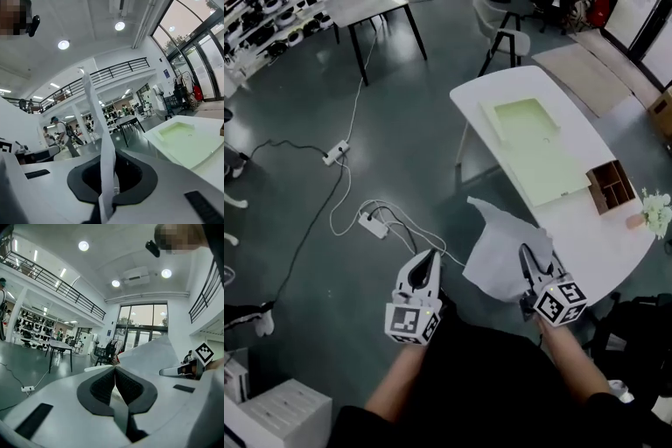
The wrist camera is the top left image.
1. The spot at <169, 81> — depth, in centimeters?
The depth is 313.8 cm.
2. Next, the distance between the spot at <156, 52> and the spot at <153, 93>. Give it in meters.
Approximately 2.468 m.
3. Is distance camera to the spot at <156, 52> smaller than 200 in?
Yes
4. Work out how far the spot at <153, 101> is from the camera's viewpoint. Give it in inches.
About 183.4 in from the camera.
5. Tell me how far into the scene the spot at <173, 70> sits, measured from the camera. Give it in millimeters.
That's 2816 mm.
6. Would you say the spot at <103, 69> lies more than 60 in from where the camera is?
Yes
